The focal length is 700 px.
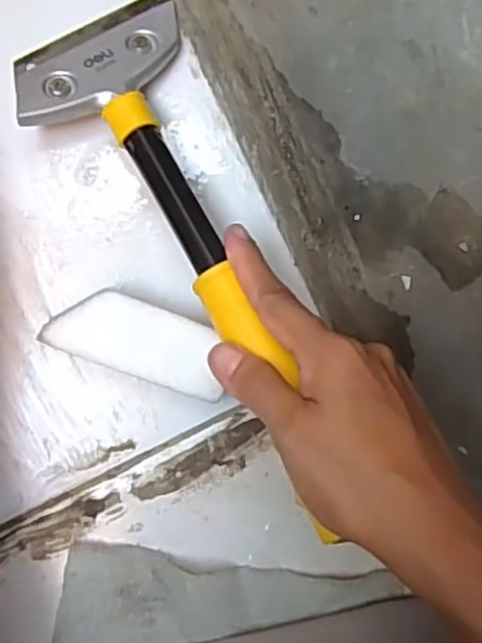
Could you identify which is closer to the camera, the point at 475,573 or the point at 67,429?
the point at 475,573

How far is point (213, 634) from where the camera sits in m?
0.382

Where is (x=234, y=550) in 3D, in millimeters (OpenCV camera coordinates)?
(-3, 123, 391)

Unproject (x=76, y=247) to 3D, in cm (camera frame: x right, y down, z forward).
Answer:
(-8.9, -4.1, 38.0)

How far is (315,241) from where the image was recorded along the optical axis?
393 millimetres

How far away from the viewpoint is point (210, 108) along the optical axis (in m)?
0.386

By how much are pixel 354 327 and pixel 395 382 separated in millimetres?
111

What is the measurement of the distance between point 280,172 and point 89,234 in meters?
0.112

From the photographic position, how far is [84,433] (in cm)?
38.2

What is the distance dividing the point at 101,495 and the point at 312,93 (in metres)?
0.252

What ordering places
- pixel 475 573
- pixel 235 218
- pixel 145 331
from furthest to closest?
pixel 235 218 > pixel 145 331 > pixel 475 573

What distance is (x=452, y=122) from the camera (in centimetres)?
39.7

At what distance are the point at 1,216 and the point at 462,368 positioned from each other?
272 millimetres

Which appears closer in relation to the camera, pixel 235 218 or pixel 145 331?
pixel 145 331

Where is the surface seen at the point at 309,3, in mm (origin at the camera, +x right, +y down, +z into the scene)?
(40, -185, 389)

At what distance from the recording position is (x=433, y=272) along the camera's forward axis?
1.312ft

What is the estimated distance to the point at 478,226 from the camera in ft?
1.315

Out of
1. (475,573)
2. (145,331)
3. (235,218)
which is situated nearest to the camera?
(475,573)

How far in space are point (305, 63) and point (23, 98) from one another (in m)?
0.157

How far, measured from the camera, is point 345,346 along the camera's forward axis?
28.3 centimetres

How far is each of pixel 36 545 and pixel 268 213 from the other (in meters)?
0.215

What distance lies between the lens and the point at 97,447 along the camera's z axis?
15.06 inches

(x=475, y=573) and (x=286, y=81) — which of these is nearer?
(x=475, y=573)
